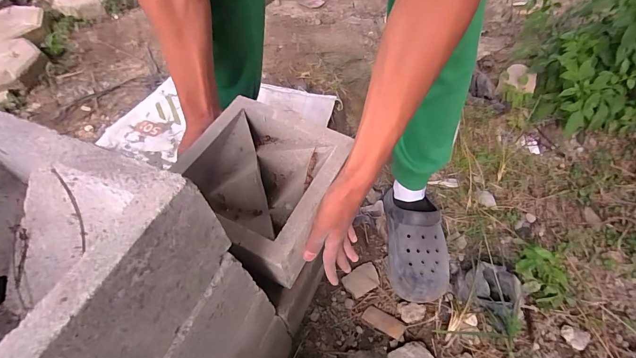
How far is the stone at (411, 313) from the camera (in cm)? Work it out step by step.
Opposite edges: (397, 310), (426, 310)
True span ≈ 5.5 cm
Span in pixels = 426 - 397 = 29 px
Focal length ≈ 330 px
Distance = focal length × true span / span in pixels = 330 × 5.5 / 29 = 62.6 cm
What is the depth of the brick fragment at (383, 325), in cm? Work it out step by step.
Opposite edges: (363, 312), (404, 334)
True span ≈ 8.4 cm
Span in pixels = √((404 - 363)² + (334 - 312)²) = 47 px
Distance = focal length × true span / span in pixels = 330 × 8.4 / 47 = 59.0 cm
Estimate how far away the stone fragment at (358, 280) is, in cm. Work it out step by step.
Opposite edges: (345, 290), (376, 270)
True span ≈ 7.6 cm
Span in pixels = √((376 - 345)² + (290 - 270)²) = 37 px
Distance = focal length × true span / span in pixels = 330 × 7.6 / 37 = 67.8 cm
